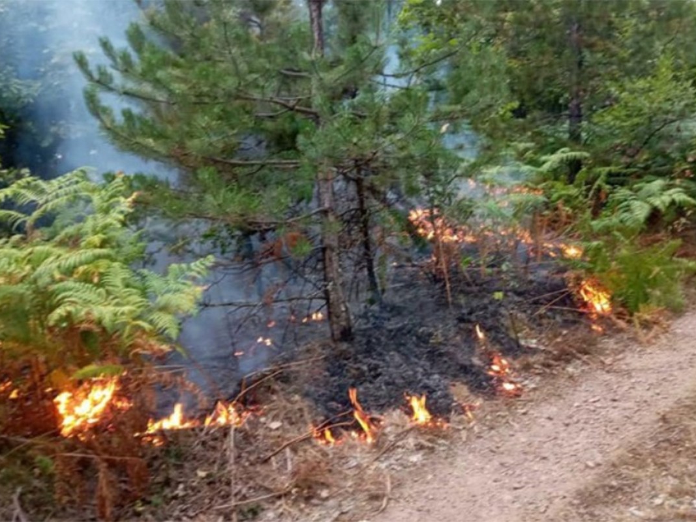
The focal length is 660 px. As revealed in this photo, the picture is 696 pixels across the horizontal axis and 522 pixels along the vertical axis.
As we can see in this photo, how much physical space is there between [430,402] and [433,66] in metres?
3.03

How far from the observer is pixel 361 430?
5428 millimetres

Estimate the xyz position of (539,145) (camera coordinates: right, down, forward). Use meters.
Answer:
(2.79, -1.69, 9.68)

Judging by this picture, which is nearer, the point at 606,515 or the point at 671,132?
the point at 606,515

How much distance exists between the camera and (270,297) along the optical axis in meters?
6.49

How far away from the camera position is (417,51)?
6233mm

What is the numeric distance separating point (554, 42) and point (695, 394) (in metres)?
5.27

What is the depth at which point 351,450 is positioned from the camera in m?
5.20

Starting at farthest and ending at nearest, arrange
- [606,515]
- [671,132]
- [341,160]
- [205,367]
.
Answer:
[671,132] → [205,367] → [341,160] → [606,515]

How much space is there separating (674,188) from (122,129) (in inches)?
274

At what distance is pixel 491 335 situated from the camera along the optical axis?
265 inches

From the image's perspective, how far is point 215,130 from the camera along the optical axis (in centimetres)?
546

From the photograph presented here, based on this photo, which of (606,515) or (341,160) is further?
(341,160)

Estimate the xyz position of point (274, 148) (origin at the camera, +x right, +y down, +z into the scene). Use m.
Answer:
(-0.71, -1.09, 6.35)

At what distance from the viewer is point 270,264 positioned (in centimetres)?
784

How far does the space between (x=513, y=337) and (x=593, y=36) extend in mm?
4522

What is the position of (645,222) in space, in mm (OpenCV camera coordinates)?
(3901, -501, 8710)

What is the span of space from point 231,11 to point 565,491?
14.9 ft

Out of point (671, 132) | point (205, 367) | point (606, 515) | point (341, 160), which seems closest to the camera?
point (606, 515)

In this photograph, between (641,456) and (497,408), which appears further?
(497,408)

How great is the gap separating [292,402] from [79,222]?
8.04 feet

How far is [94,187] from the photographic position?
556cm

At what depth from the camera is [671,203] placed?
28.7ft
